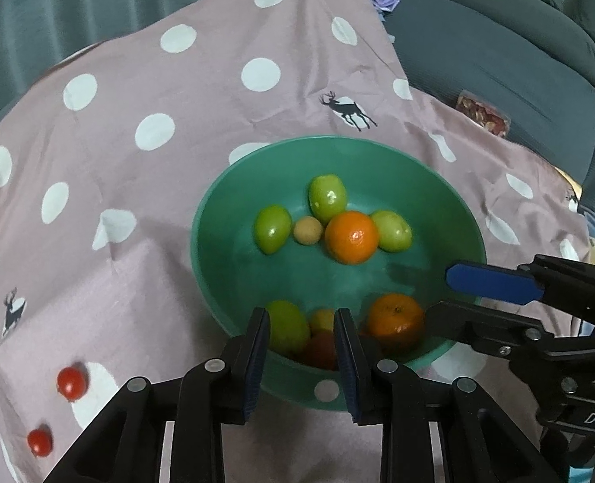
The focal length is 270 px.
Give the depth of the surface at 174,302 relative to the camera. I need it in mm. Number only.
180
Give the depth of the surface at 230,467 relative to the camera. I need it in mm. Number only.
119
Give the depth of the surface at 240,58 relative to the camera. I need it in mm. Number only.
380
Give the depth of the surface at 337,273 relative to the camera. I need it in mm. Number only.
232
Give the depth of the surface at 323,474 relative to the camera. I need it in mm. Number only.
113
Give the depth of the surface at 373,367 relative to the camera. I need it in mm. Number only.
75
